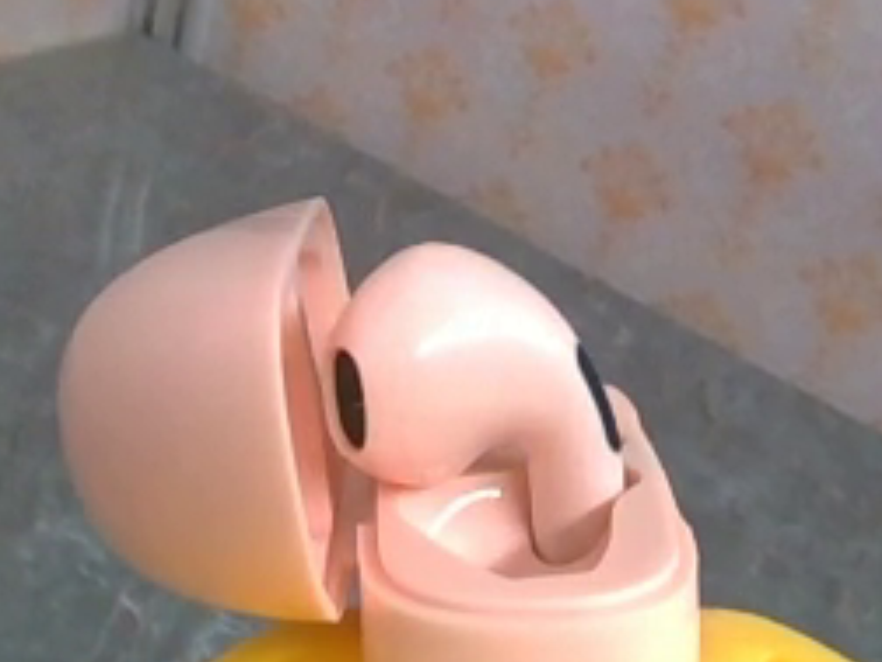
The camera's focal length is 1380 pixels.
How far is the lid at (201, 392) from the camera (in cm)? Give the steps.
Real span ≈ 2.1 cm
Opposite edges: (201, 232), (201, 600)
Span in pixels = 600 − 232 = 368 px
Depth = focal length × real span / span in pixels = 1380 × 2.1 / 368 = 7.9 cm
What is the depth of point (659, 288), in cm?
80.8
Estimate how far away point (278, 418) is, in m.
0.073
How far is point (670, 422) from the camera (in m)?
0.658
